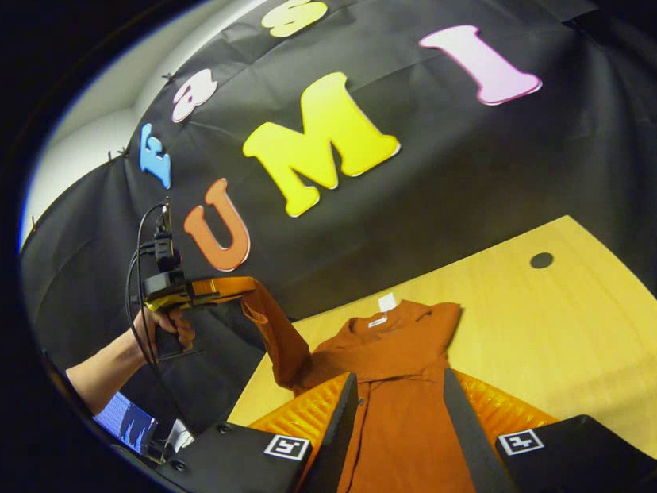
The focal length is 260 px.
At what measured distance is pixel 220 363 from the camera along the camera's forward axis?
1114 mm

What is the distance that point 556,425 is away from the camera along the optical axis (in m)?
0.04

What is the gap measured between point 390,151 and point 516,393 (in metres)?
0.58

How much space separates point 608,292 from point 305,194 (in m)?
0.72

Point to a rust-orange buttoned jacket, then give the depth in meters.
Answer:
(396, 417), 0.321 meters

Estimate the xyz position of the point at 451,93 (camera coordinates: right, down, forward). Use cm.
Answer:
(23.7, -39.9, 42.5)

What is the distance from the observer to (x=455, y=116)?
0.44 meters

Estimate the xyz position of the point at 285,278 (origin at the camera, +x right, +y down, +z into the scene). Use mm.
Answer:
(-147, 116, 842)

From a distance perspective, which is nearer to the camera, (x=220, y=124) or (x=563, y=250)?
(x=563, y=250)

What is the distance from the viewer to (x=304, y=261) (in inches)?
30.81

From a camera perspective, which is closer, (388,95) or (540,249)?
(540,249)

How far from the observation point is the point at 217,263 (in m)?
0.88

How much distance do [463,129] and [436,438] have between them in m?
0.66

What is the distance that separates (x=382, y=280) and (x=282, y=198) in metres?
0.40

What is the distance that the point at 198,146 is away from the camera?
0.73m

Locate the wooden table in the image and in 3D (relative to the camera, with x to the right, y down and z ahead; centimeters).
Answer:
(602, 346), at (35.8, 15.2, 16.4)

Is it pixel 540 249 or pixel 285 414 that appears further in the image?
pixel 540 249

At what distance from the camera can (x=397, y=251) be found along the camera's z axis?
66.3cm

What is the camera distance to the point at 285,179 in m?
0.67
